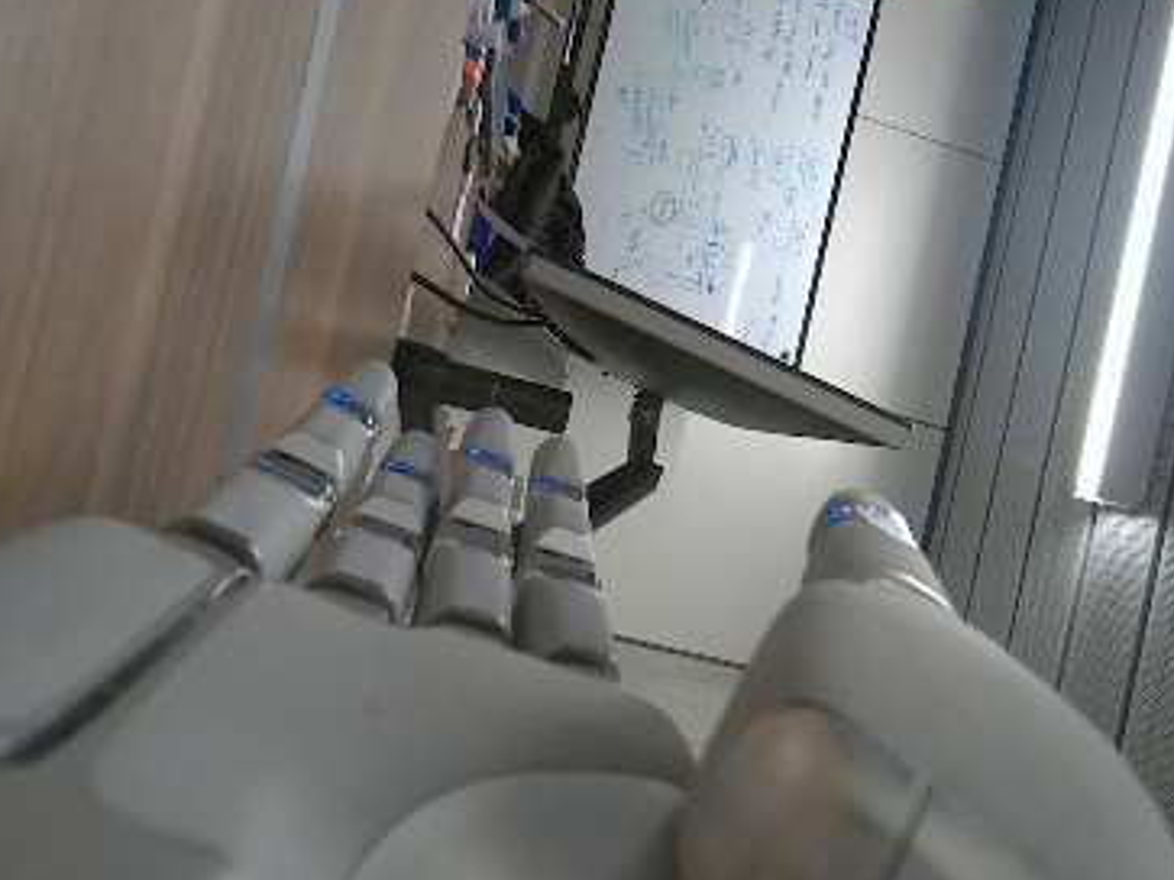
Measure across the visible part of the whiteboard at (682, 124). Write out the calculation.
Actual size ≈ 74.9 cm
Endpoints: (592, 104), (841, 161)
Apparent size = √((841 - 592)² + (161 - 104)²) = 255 px
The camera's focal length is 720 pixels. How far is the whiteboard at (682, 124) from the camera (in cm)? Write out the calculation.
Distance = focal length × actual size / apparent size = 720 × 74.9 / 255 = 211.5 cm
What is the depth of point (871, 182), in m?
2.362
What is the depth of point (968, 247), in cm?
242.0
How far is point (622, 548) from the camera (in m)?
2.320
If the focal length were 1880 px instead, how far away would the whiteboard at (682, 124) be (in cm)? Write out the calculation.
Distance = focal length × actual size / apparent size = 1880 × 74.9 / 255 = 552.2 cm
